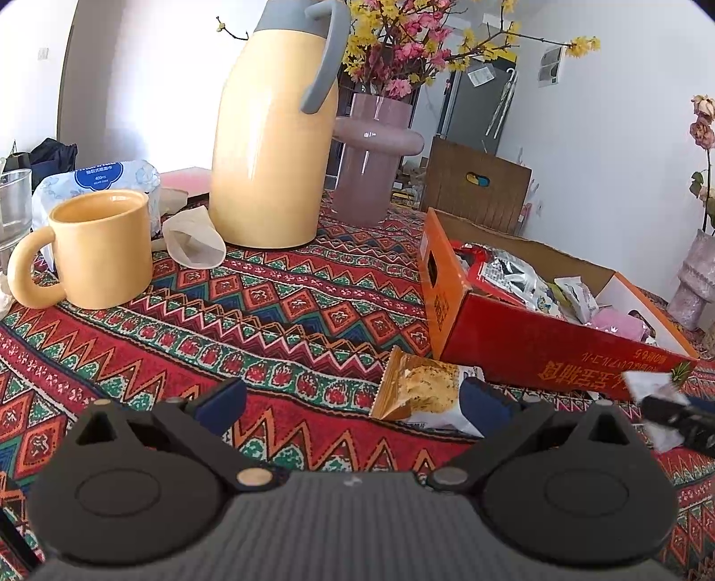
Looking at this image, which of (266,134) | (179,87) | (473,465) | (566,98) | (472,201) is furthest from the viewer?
(179,87)

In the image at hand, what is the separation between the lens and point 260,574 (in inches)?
1.34

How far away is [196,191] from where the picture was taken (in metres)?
0.474

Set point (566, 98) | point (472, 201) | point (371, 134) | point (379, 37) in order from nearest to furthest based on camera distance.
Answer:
point (379, 37), point (371, 134), point (472, 201), point (566, 98)

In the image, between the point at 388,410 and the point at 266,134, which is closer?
the point at 388,410

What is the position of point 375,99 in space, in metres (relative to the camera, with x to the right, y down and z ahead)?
(0.031, -0.281, 0.412)

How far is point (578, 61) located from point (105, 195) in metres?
2.280

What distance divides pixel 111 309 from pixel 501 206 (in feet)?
4.025

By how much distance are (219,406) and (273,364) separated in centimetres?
10.6

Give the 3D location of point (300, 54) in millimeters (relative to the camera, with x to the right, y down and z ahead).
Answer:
(-52, -241, 264)

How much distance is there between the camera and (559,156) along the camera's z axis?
1.546 metres

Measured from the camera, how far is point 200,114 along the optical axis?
235.3cm

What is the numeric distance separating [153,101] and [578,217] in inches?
134.52

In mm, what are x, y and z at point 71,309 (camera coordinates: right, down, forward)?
(-234, 9, 203)

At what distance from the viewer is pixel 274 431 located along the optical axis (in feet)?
0.548

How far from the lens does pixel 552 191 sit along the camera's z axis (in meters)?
1.614

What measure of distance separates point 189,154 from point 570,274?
9.969 ft

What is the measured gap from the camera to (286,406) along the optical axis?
0.602ft

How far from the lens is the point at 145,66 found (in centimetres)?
211.5

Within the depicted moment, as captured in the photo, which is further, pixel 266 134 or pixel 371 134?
pixel 371 134

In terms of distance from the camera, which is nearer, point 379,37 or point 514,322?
point 514,322

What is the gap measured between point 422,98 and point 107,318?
189.66 inches

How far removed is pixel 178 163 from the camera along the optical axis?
2.577m
